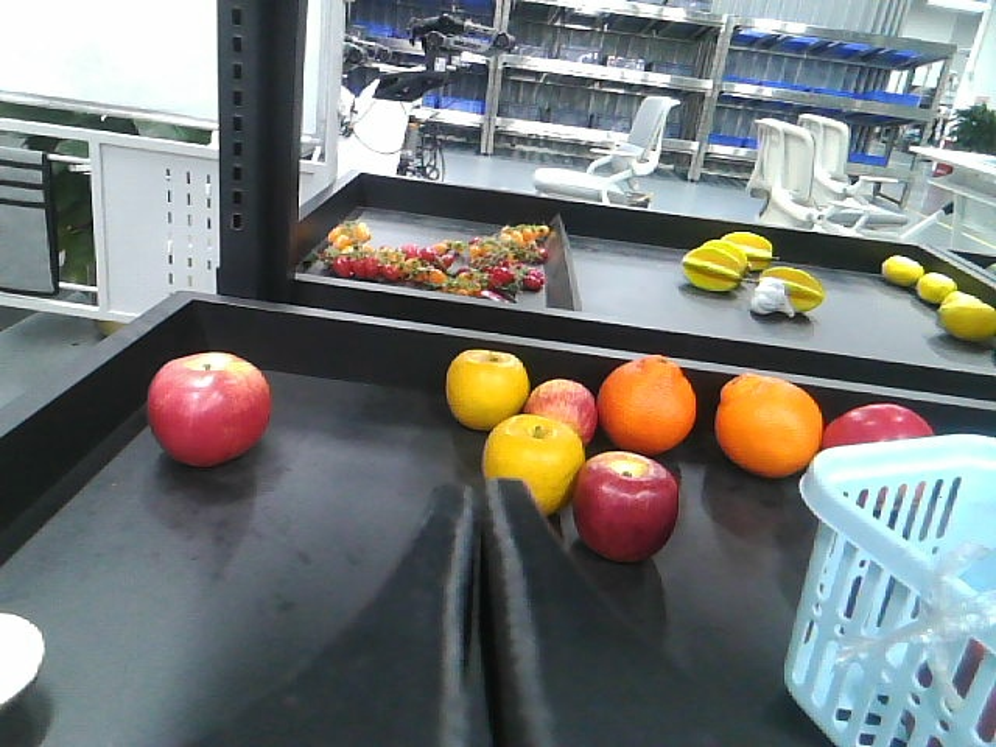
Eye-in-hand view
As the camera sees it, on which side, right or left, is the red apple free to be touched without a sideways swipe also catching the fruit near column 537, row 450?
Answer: left
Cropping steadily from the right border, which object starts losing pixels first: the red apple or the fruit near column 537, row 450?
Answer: the fruit
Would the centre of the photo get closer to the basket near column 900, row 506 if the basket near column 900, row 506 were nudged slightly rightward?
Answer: no
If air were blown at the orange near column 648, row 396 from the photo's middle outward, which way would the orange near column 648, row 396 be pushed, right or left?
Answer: right
